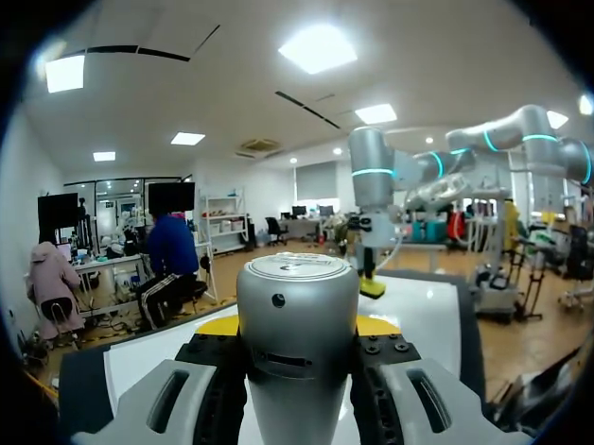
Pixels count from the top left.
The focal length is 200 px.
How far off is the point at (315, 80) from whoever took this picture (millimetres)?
2046mm
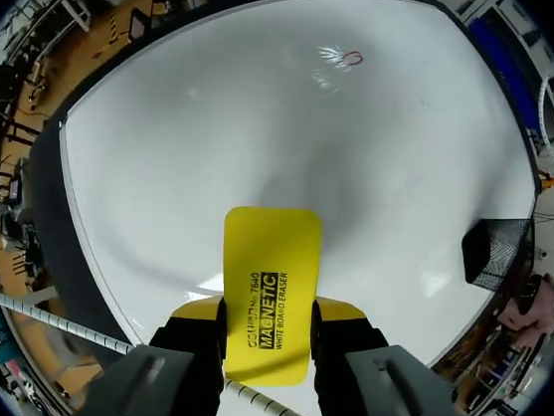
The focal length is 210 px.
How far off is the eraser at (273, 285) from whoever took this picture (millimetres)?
90mm
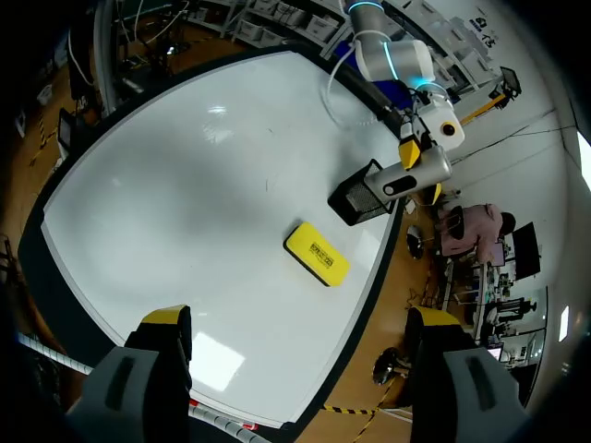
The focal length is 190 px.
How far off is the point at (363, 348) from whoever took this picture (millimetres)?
1214mm
